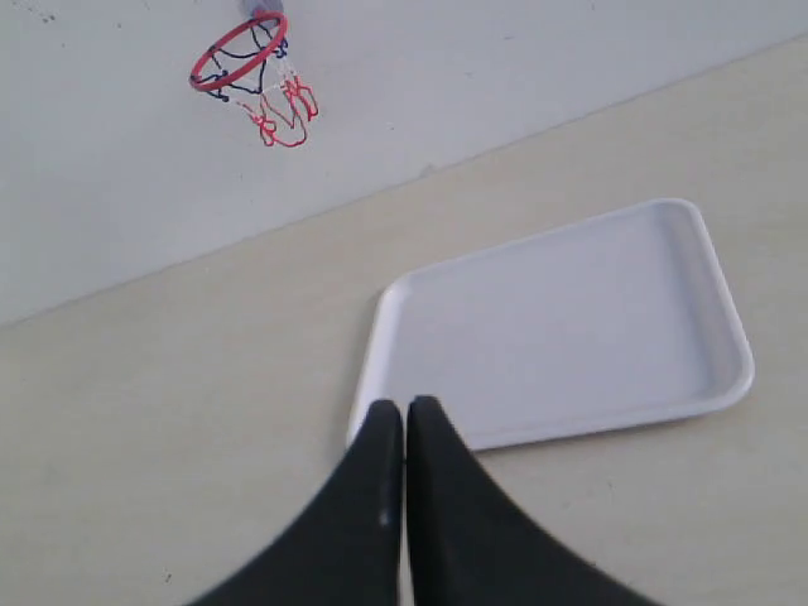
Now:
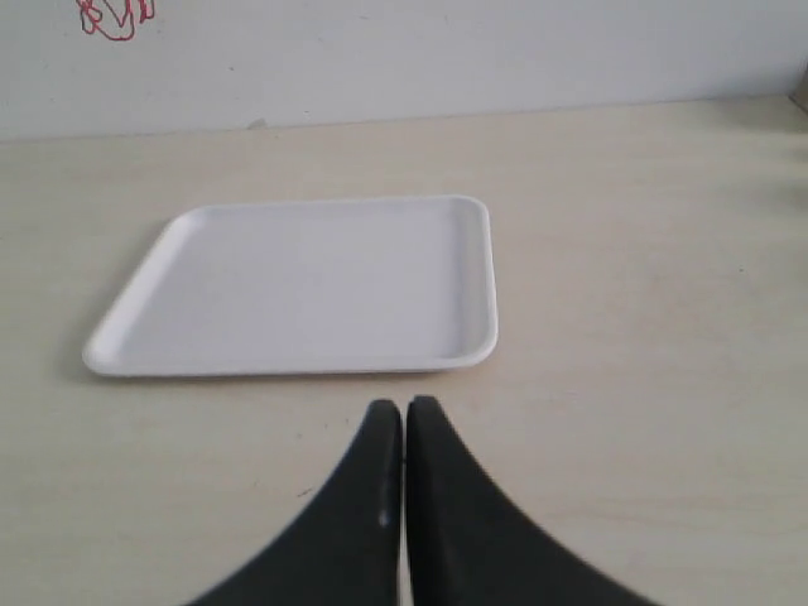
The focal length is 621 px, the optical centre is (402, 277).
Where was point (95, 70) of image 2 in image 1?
[282, 167]
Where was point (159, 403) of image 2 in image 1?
hidden
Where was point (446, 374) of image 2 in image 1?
[705, 418]
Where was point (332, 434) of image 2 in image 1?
[600, 502]
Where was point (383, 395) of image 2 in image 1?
[641, 451]
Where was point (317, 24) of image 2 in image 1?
[464, 62]
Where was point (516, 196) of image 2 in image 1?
[727, 182]
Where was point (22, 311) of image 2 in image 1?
[287, 409]
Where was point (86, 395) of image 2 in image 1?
hidden
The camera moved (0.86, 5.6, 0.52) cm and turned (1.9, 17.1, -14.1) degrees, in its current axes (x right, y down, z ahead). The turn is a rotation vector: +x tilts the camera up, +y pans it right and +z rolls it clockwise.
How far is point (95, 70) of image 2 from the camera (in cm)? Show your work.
Match in image 1: (282, 167)
Lens distortion: small
Corrected for the turn = (282, 167) rotated by (-1.9, -17.1, 14.1) degrees = (108, 125)
Shift in y = 125 - 70 = 55 px
Pixels from centre = 125 - 277 = -152 px
Depth = (focal length * move down - pixels from centre * move ahead) / shift = (621 * 5.6 - (-152) * 0.52) / 55 = (3477.6 - (-79.04)) / 55 = 3556.64 / 55 = 64.7 cm
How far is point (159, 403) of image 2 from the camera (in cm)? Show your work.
Match in image 1: hidden, so can't triangulate
Depth by eye: about 36.7 cm
